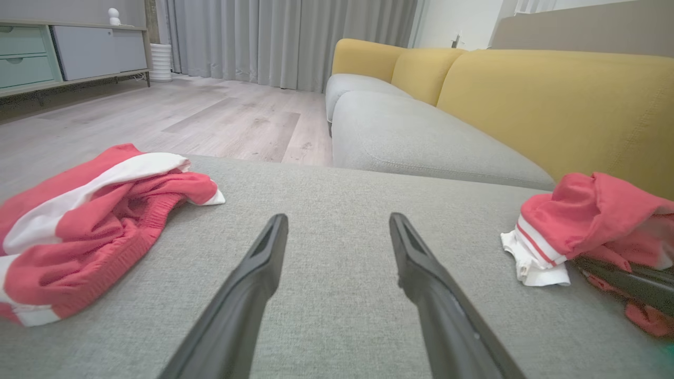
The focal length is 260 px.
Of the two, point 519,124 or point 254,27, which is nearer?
point 519,124

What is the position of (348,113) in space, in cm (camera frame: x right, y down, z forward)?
(4.6, -35.5, 105.1)

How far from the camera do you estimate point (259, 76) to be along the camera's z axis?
3.33m

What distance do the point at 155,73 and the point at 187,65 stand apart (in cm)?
79.7

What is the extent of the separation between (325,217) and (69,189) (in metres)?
0.22

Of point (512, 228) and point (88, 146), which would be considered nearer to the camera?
point (512, 228)

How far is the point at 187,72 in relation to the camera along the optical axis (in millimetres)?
3265

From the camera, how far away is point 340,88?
1.74 meters

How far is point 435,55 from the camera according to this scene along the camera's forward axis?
1672 millimetres

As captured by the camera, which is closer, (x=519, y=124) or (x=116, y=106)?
(x=519, y=124)

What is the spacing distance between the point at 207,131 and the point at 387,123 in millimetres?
1231

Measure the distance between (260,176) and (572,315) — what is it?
0.36m

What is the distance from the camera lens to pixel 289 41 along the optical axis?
3150 mm

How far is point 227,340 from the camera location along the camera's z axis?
0.06 m

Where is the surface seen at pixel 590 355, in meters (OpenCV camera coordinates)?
(0.187, 0.115, 0.179)

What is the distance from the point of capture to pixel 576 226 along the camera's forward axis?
233 millimetres

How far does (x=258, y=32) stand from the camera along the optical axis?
310.1cm
